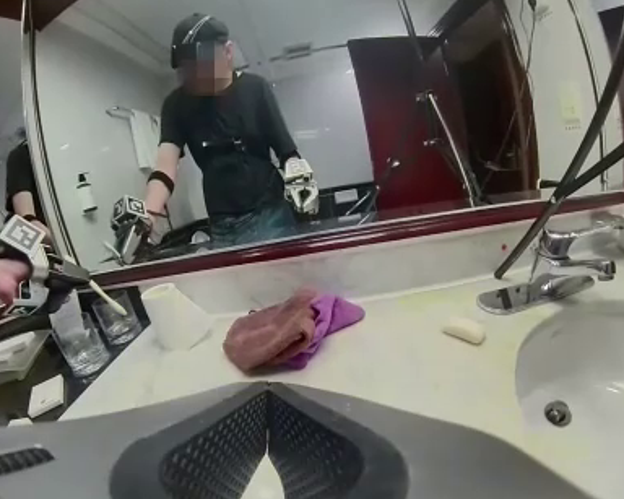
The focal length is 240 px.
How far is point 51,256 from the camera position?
28.6 centimetres

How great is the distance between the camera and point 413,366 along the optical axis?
0.912 ft

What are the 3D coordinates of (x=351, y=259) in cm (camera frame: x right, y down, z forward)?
(7.0, 1.7, 43.3)

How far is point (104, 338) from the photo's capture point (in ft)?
1.310

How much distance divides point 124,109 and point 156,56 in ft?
2.248

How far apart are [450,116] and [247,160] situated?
1.495 metres

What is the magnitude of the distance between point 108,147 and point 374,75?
66.07 inches

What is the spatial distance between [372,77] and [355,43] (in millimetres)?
271

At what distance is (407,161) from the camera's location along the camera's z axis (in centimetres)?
162.2

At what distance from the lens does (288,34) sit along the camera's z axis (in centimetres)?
156.9

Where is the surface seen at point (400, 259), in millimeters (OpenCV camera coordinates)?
(158, 17, 435)

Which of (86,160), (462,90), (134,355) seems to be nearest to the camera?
(134,355)

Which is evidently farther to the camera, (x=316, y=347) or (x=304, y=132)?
(x=304, y=132)

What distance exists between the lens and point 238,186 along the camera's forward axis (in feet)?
3.221

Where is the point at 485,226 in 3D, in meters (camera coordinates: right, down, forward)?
(0.321, -0.043, 0.418)

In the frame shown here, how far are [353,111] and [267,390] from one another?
251.1cm

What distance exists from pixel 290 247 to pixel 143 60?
189.8 centimetres

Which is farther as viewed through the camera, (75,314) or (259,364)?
(75,314)

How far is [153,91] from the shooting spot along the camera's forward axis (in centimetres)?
137.2

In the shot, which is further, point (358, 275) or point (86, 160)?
point (86, 160)

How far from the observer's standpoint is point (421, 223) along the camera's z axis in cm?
42.2

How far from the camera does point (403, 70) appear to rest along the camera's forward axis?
1466 mm

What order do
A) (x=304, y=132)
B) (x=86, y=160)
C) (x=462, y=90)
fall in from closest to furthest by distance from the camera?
(x=86, y=160) → (x=462, y=90) → (x=304, y=132)
